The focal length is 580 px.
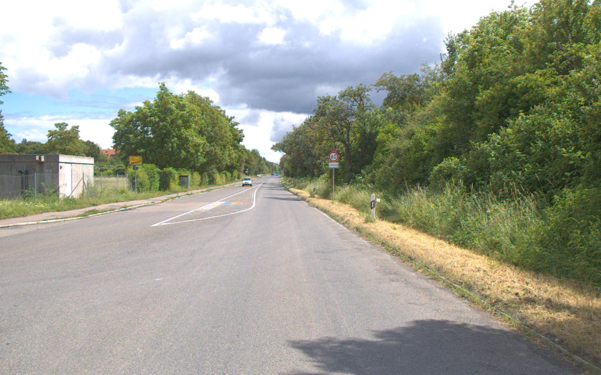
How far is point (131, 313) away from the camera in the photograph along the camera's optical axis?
21.7 ft

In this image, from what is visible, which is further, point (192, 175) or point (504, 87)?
point (192, 175)

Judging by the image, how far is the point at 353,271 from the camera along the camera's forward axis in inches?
393

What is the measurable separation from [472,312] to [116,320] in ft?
13.3

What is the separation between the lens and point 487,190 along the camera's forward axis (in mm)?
16656

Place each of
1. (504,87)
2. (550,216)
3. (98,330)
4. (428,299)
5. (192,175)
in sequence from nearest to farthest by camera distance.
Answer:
(98,330)
(428,299)
(550,216)
(504,87)
(192,175)

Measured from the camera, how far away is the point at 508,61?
69.1 feet

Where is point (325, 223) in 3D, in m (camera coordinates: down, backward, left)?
(1.21, -20.50, -0.87)

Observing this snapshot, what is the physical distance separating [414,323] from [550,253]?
4613 millimetres

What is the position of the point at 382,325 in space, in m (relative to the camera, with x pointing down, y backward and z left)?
(1.39, -6.20, -0.87)

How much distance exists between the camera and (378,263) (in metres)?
11.0

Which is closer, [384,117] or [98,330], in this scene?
[98,330]

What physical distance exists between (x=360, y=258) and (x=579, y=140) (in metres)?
5.73

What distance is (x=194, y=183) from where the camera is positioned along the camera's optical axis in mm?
79922

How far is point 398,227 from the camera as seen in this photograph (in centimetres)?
1746

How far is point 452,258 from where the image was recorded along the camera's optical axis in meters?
10.6

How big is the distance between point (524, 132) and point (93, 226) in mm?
13768

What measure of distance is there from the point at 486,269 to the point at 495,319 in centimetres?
279

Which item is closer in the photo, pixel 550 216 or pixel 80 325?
pixel 80 325

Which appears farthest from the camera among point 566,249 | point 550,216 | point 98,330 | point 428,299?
point 550,216

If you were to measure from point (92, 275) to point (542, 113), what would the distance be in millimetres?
11890

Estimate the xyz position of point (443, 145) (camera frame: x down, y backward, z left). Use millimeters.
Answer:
(-1672, -24334, -5945)

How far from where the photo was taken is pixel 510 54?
75.2 feet
